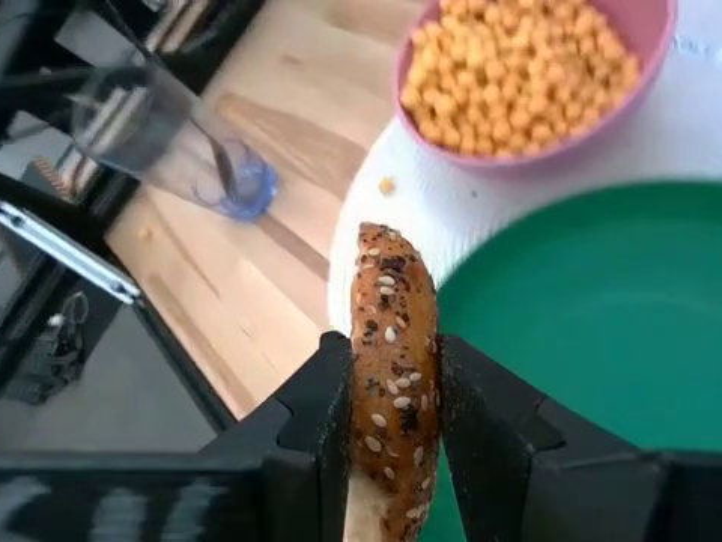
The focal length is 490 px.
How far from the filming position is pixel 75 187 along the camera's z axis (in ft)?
2.007

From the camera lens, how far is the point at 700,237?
25.5 cm

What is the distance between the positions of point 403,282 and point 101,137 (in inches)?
12.25

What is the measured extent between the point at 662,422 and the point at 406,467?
0.694ft

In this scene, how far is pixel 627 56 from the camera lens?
11.19 inches

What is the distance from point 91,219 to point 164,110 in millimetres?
298

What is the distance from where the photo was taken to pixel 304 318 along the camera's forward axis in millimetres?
387

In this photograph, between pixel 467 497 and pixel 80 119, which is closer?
pixel 467 497

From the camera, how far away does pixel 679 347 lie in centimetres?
25.1

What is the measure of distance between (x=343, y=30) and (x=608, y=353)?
0.376 m

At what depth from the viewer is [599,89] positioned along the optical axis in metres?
0.284

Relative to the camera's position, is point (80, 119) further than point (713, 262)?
Yes

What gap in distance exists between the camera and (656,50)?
238 millimetres

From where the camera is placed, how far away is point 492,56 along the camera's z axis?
293 millimetres

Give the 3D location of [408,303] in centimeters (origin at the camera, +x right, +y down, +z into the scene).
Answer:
(1.0, 0.7, 10.3)

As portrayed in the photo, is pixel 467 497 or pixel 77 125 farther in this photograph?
pixel 77 125

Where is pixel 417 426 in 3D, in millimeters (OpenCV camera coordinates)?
(11, 30, 94)

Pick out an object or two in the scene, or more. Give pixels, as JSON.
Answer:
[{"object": "seeded ring bagel", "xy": [394, 362]}]
